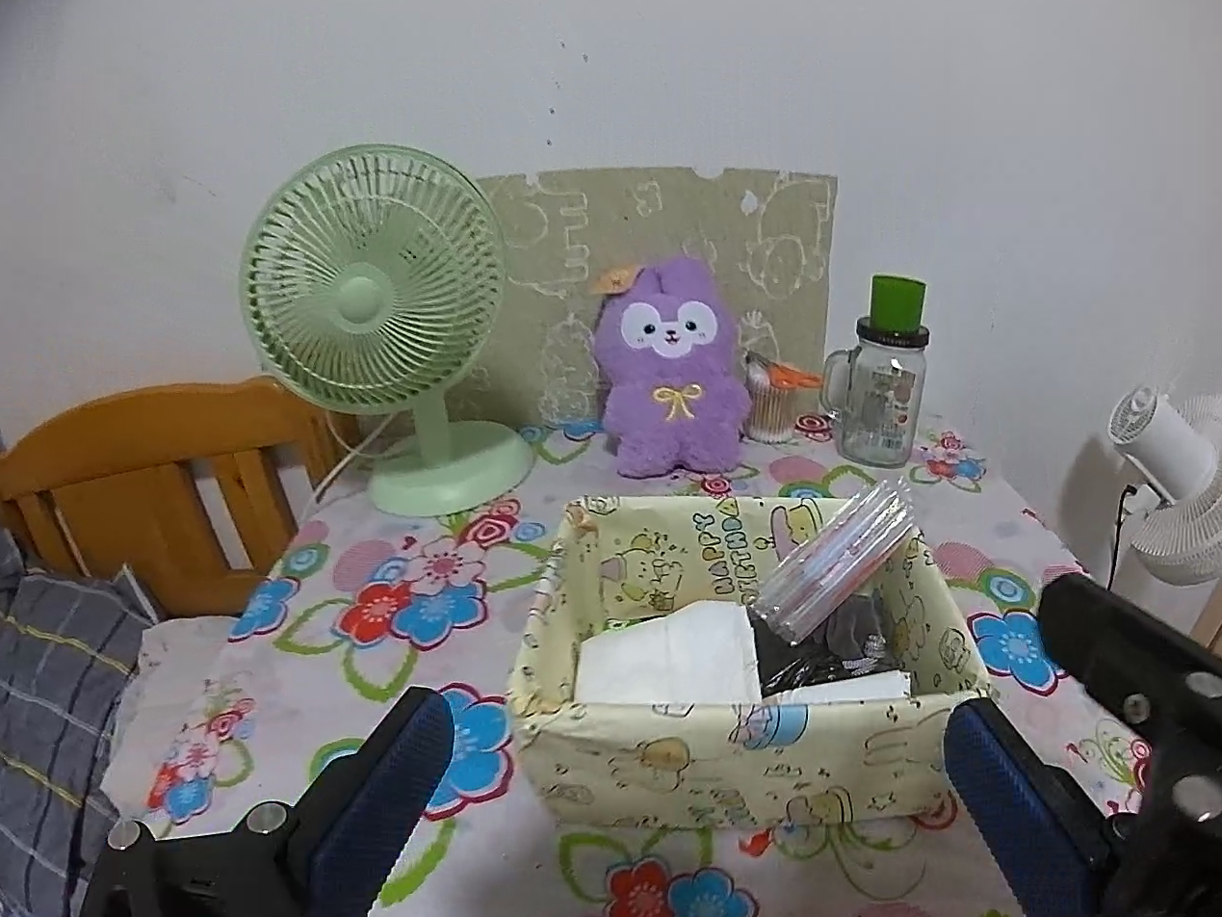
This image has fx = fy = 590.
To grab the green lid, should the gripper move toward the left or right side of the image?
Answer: right
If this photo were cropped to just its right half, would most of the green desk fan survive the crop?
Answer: no
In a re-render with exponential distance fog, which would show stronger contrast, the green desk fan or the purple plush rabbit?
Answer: the green desk fan
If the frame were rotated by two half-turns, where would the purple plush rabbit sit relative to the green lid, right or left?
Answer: left
